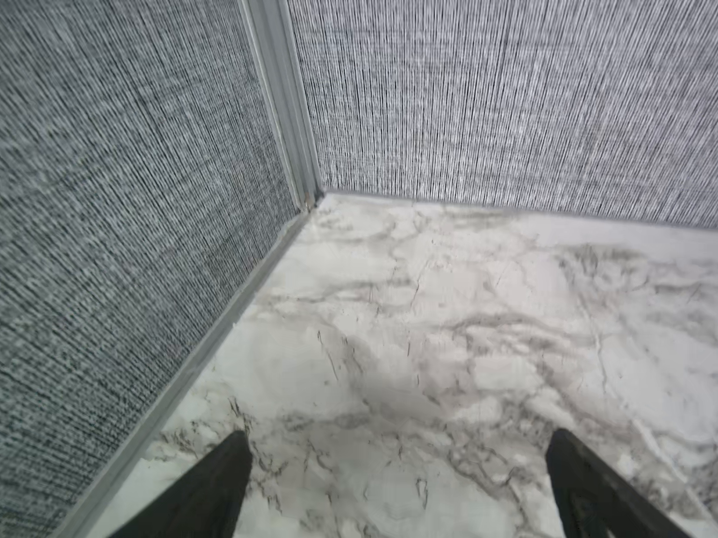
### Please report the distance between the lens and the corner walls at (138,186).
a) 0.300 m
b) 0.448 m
a

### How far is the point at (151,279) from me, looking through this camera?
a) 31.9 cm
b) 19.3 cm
a

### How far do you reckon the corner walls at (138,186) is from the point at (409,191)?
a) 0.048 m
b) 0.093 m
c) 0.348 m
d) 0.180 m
c

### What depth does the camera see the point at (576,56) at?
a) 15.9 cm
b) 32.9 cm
b

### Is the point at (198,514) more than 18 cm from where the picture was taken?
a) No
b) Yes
a

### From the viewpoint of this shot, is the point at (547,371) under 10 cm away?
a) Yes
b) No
b

